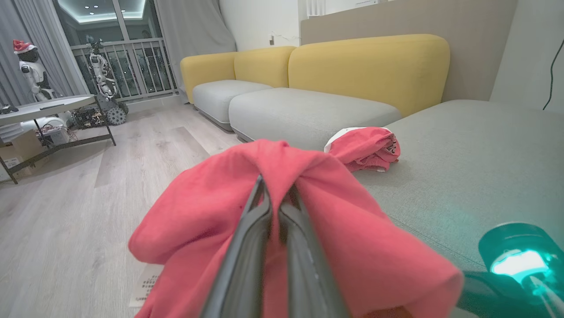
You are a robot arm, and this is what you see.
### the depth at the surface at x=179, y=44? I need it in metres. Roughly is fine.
3.18 m

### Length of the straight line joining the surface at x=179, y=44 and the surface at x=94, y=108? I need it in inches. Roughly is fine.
57 in

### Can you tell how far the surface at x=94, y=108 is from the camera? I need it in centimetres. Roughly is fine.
261 cm

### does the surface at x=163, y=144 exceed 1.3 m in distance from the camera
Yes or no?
Yes

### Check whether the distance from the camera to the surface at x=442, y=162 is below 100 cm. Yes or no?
Yes

